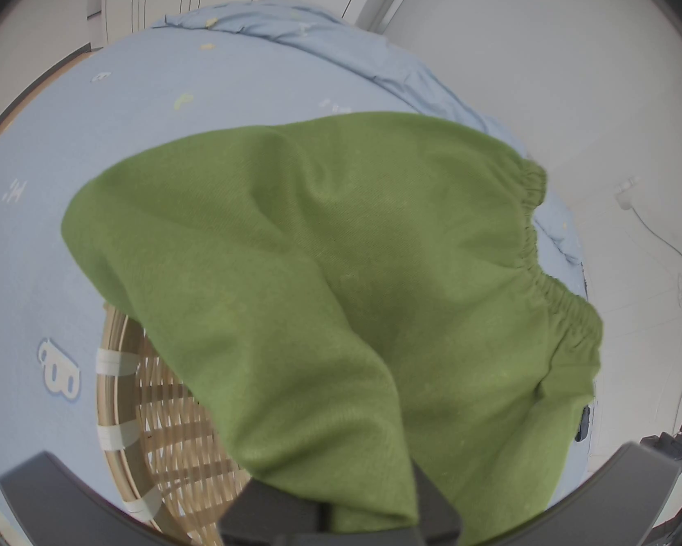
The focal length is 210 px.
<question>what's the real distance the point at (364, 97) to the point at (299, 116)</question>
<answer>It comes to 170 millimeters.</answer>
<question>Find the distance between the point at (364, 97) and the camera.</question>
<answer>Roughly 314 millimeters.</answer>
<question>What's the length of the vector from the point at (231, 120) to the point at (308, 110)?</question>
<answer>Around 105 millimeters, point to point.</answer>
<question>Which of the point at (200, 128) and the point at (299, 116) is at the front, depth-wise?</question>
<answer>The point at (200, 128) is the nearer one.</answer>
